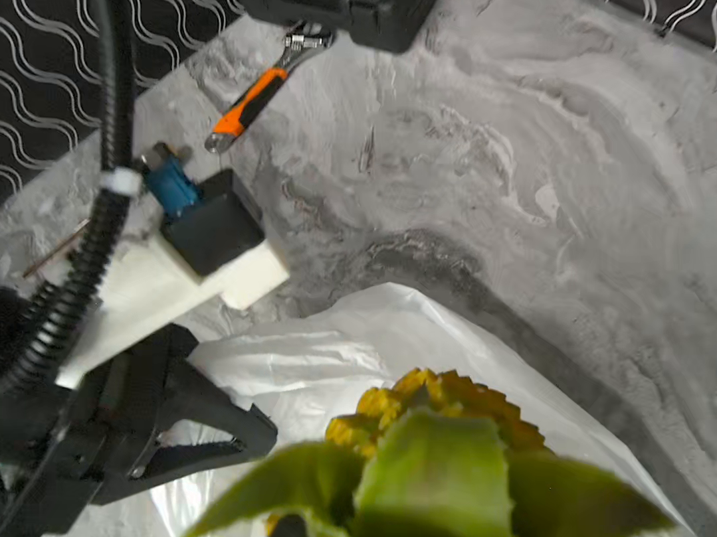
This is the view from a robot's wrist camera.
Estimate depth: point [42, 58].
57.1cm.
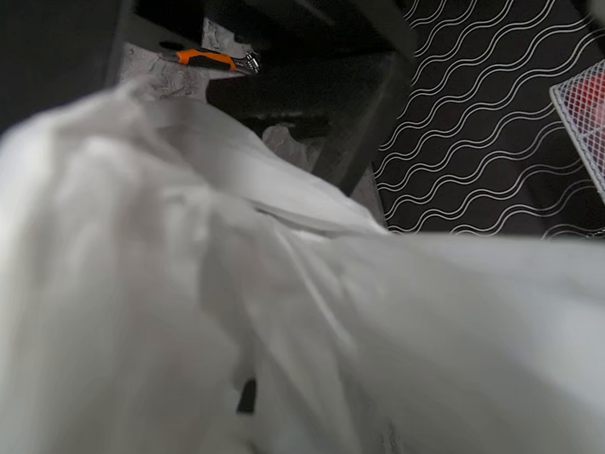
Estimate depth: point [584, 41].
50.0cm.
